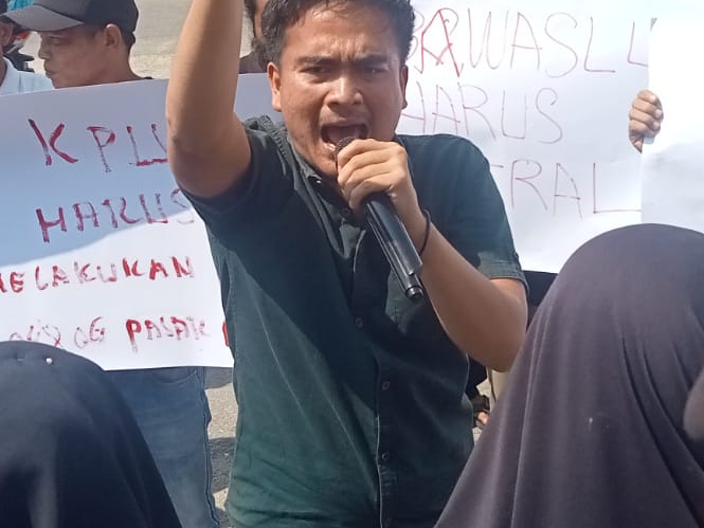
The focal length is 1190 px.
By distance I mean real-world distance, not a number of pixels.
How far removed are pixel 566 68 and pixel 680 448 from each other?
2.05 meters

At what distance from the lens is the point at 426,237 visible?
1.83 metres

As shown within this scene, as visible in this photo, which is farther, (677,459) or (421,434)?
(421,434)

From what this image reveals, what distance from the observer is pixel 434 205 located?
2.06m

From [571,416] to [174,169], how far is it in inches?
35.7

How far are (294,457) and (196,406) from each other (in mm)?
1023

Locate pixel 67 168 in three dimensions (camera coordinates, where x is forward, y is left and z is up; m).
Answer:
(2.99, 0.71, 0.24)

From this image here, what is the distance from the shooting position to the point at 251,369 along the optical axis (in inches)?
83.9

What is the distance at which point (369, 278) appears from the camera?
198 cm

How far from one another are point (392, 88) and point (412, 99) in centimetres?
119

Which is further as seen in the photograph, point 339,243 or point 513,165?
point 513,165

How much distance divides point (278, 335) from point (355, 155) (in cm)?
39

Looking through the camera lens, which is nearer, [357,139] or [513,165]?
[357,139]

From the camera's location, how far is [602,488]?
4.05ft

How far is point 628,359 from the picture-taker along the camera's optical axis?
120 centimetres

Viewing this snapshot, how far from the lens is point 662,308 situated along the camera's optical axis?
122 centimetres

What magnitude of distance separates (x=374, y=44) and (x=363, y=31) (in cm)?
3

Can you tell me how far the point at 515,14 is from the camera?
318cm

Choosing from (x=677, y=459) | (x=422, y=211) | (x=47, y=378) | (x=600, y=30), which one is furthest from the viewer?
(x=600, y=30)

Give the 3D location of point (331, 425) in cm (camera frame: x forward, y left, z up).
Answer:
(203, 3, -27)

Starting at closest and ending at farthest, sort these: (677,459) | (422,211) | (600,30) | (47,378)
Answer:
(677,459) → (47,378) → (422,211) → (600,30)

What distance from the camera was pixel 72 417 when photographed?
145 cm

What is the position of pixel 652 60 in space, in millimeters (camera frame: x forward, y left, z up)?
(2839, -727, 491)
